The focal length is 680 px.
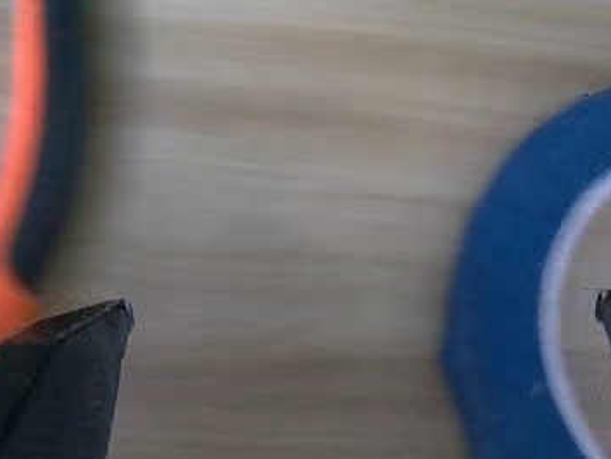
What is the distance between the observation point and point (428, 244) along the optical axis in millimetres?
140

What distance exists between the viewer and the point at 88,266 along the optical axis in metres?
0.14

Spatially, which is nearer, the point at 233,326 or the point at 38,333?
the point at 38,333

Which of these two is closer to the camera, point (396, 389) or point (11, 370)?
point (11, 370)

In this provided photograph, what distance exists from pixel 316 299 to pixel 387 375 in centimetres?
2.0

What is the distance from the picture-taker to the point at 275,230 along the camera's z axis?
0.457 feet

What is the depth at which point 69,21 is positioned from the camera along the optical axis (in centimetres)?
14.0

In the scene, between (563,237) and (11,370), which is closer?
(11,370)

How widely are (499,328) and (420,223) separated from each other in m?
0.03

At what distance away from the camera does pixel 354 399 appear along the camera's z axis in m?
0.13

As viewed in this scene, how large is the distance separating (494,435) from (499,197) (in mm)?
48

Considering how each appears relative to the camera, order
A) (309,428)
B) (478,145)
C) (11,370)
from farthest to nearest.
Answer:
(478,145) → (309,428) → (11,370)

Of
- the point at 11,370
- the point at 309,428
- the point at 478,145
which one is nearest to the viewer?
the point at 11,370

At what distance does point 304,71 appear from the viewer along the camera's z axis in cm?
15.3

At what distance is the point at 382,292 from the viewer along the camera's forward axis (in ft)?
0.45

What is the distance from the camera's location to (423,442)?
12.6 centimetres

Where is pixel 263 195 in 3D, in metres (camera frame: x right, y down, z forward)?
(-0.009, -0.007, 0.142)

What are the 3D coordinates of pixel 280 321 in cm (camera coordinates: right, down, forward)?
(-0.5, 1.8, 13.2)

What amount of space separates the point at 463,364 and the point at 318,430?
0.099 ft

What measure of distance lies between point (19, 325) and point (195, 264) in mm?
34

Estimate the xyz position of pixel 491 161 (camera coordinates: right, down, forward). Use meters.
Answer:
(0.040, -0.015, 0.148)

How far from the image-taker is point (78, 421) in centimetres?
7.9
